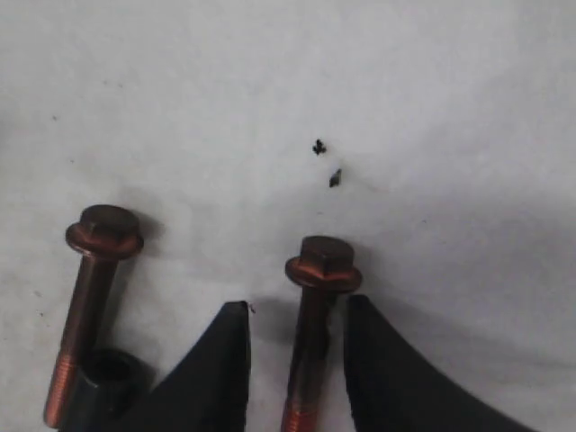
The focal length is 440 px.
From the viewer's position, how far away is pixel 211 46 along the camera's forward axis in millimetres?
118

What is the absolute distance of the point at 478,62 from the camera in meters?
0.109

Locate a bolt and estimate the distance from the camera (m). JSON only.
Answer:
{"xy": [322, 263], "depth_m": 0.110}

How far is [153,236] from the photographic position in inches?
5.05

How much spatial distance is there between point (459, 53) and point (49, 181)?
0.118m

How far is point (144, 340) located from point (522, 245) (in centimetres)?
11.0

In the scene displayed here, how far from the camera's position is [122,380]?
0.413 ft

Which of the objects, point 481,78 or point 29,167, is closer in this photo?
point 481,78

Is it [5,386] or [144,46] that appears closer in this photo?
[144,46]

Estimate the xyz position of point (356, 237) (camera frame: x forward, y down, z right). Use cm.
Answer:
(11.9, 1.1, 1.7)

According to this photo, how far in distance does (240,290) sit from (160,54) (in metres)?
0.069

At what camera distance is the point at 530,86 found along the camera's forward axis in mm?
108

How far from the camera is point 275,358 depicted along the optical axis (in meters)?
0.129

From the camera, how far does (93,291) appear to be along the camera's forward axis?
0.123 metres

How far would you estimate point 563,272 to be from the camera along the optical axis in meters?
0.113

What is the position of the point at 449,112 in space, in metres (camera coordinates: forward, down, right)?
(0.111, -0.021, 0.039)

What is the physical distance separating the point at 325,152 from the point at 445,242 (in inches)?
1.55
